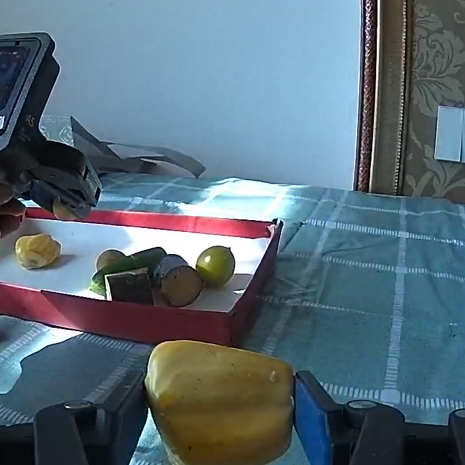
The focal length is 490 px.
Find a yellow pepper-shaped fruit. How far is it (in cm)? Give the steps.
Pixel: (221, 405)
Opposite edges: (149, 407), (292, 411)
Apparent span = √((292 - 149)² + (411 - 407)²) = 143 px
True span ≈ 3.6 cm
Distance from the camera = focal length × true span / apparent span = 490 × 3.6 / 143 = 12.3 cm
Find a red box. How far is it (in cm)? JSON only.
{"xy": [123, 320], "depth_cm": 34.5}
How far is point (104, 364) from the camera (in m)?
0.329
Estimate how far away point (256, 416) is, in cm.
12.0
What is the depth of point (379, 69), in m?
0.704
